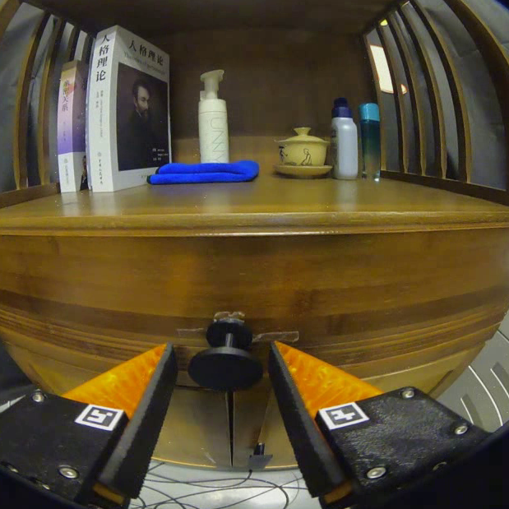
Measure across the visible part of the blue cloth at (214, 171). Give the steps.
Physical size ≈ 13.9 cm
Opposite edges: (153, 174), (258, 170)
Apparent size = sqrt((258 - 153)^2 + (174 - 170)^2) = 105 px
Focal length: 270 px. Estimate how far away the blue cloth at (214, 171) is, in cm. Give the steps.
Depth = focal length * physical size / apparent size = 270 * 13.9 / 105 = 35.7 cm
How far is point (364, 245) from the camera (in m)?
0.129
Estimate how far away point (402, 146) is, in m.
0.336
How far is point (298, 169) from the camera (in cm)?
34.7
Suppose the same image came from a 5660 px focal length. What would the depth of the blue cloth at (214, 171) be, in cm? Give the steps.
Depth = focal length * physical size / apparent size = 5660 * 13.9 / 105 = 749.3 cm
